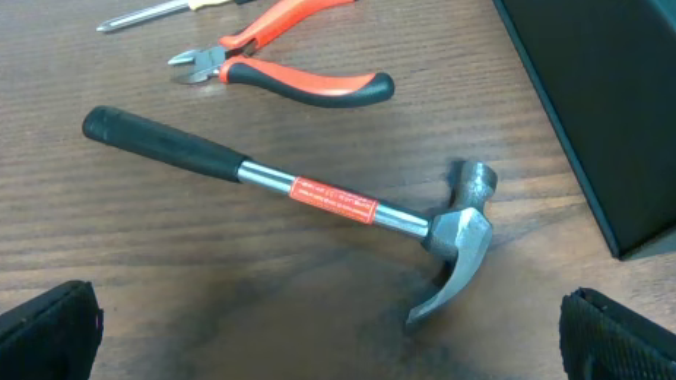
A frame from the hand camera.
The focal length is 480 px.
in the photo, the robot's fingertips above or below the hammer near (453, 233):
below
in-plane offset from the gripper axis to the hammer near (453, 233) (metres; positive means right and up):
(+0.045, -0.033)
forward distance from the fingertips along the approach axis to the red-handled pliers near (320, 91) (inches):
5.1
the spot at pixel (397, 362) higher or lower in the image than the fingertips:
lower
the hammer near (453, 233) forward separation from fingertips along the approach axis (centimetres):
7.0
